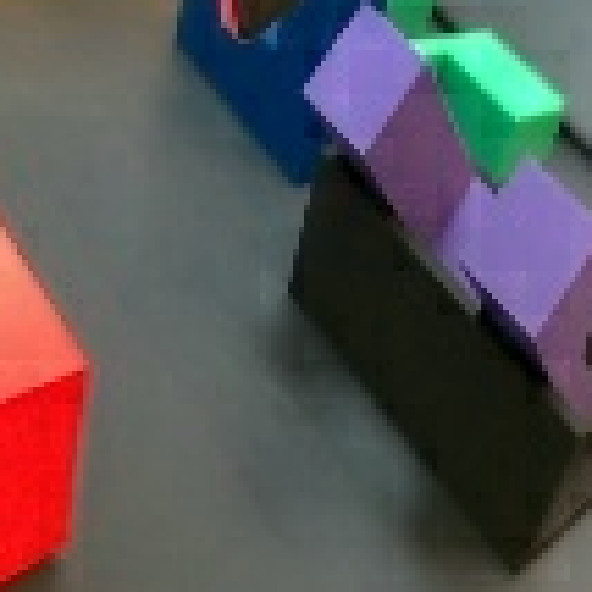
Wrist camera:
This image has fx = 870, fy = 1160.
- Judging from the image, how far is point 450,367 from point 19,445? [metres]
- Approx. 0.137 m.
- I want to know how far point 450,367 is from the camera. [metres]
- Approx. 0.279 m.
- Estimate depth: point 390,41. [metres]
- Approx. 0.271 m.
- how far away is point 85,130 from the camera in this shot
[metres]
- Approx. 0.367 m.
- I'd like the distance from the camera to point 47,367. [metres]
- Approx. 0.201 m.
- I want to know how far point 19,445 is from the camera. [metres]
- Approx. 0.203 m.
- Is point 495,107 at a shallower depth than point 373,484?
- No.
